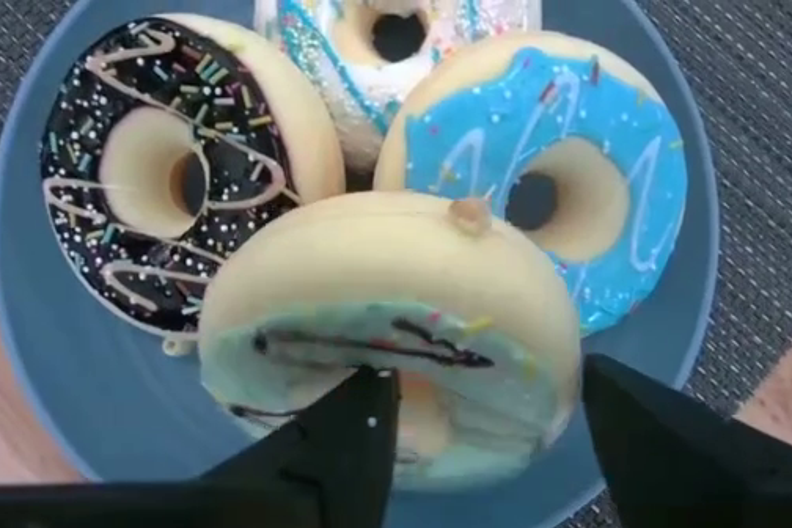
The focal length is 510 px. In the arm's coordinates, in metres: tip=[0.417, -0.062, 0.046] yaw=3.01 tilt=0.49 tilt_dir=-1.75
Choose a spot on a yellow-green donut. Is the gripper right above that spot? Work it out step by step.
Yellow-green donut: at (396, 337)
Where the gripper would land: (492, 373)
Offset right in the image ≈ -0.020 m
Offset up in the image ≈ 0.007 m
Image right, in the arm's axes = (cos(yaw), sin(yaw)) = (cos(3.01), sin(3.01)) = (-0.991, 0.131)
Image up, in the arm's axes = (-sin(yaw), cos(yaw)) = (-0.131, -0.991)
Move = offset right * image right + offset up * image up = -0.020 * (-0.991, 0.131) + 0.007 * (-0.131, -0.991) = (0.019, -0.010) m
Goal = tip + move = (0.417, -0.062) + (0.019, -0.010) = (0.436, -0.072) m
Length of the move = sqrt(0.019^2 + (-0.010)^2) = 0.021 m
Lined up (within 0.02 m)? 0.021 >= 0.02, so no
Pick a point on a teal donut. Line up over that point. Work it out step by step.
Teal donut: at (395, 260)
Where the gripper would land: (492, 373)
Offset right in the image ≈ -0.020 m
Offset up in the image ≈ 0.020 m
Image right, in the arm's axes = (cos(yaw), sin(yaw)) = (cos(3.01), sin(3.01)) = (-0.991, 0.131)
Image up, in the arm's axes = (-sin(yaw), cos(yaw)) = (-0.131, -0.991)
Move = offset right * image right + offset up * image up = -0.020 * (-0.991, 0.131) + 0.020 * (-0.131, -0.991) = (0.017, -0.022) m
Goal = tip + move = (0.417, -0.062) + (0.017, -0.022) = (0.434, -0.084) m
Length of the move = sqrt(0.017^2 + (-0.022)^2) = 0.028 m
Already lined up (within 0.02 m)? 0.028 >= 0.02, so no
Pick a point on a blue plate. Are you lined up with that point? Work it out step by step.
Blue plate: at (33, 337)
Where the gripper would land: (492, 373)
Offset right in the image ≈ -0.118 m
Offset up in the image ≈ 0.009 m
Image right, in the arm's axes = (cos(yaw), sin(yaw)) = (cos(3.01), sin(3.01)) = (-0.991, 0.131)
Image up, in the arm's axes = (-sin(yaw), cos(yaw)) = (-0.131, -0.991)
Move = offset right * image right + offset up * image up = -0.118 * (-0.991, 0.131) + 0.009 * (-0.131, -0.991) = (0.116, -0.024) m
Goal = tip + move = (0.417, -0.062) + (0.116, -0.024) = (0.533, -0.086) m
Length of the move = sqrt(0.116^2 + (-0.024)^2) = 0.118 m
Lined up (within 0.02 m)? 0.118 >= 0.02, so no
